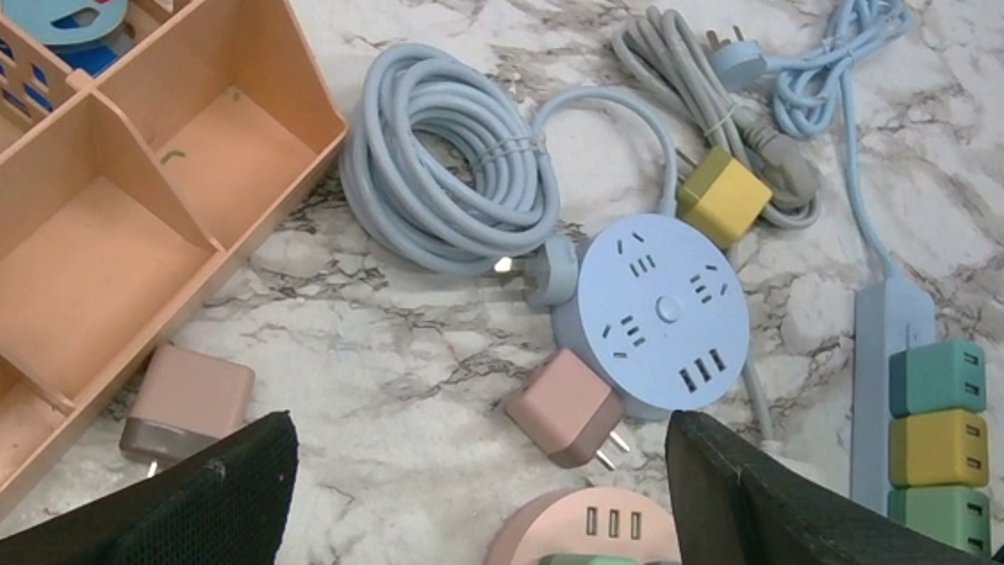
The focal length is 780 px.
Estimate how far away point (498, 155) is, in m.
0.383
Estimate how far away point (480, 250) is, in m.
0.345
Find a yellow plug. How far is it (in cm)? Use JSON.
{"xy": [724, 196], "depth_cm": 44.1}
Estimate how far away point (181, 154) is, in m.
0.347
